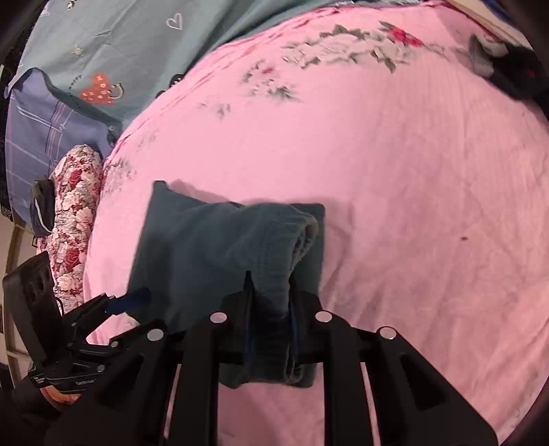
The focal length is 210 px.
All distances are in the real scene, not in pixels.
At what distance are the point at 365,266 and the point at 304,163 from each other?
0.352 ft

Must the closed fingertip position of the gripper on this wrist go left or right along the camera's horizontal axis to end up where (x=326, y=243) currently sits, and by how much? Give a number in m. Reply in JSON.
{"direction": "right", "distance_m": 0.039}

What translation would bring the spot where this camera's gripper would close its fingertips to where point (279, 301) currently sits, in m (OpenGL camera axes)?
(0.002, 0.001, 0.038)

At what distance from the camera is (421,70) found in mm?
159

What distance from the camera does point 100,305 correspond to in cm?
16.2

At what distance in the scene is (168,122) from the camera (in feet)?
1.324

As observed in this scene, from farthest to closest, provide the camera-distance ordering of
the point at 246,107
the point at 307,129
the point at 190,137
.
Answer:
the point at 190,137 → the point at 246,107 → the point at 307,129

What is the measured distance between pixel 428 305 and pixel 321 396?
3.69 inches

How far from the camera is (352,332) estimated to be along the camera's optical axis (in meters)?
0.063

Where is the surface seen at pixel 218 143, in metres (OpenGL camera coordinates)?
(-0.074, 0.110, -0.273)

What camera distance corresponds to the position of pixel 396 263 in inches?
4.82

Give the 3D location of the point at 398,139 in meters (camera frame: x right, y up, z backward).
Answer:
(0.111, 0.073, -0.152)

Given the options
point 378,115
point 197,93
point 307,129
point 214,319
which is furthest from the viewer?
point 197,93

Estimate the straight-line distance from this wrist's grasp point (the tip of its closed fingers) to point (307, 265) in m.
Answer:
0.026

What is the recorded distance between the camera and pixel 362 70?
19.8 centimetres

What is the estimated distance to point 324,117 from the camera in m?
0.199

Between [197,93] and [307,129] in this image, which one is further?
[197,93]

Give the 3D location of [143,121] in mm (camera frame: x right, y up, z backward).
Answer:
(-375, 300, -489)

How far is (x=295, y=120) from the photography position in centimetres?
21.6

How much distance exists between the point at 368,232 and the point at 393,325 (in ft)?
0.220

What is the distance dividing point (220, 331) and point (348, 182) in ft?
0.469

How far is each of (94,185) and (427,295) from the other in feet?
2.859

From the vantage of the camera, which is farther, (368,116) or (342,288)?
(368,116)

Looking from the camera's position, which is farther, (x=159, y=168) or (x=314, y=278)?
(x=159, y=168)

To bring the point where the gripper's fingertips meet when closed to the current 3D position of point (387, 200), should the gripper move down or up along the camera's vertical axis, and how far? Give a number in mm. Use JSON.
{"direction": "up", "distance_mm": 54}

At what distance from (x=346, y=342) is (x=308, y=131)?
0.645 ft

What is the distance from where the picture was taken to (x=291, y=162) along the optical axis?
198mm
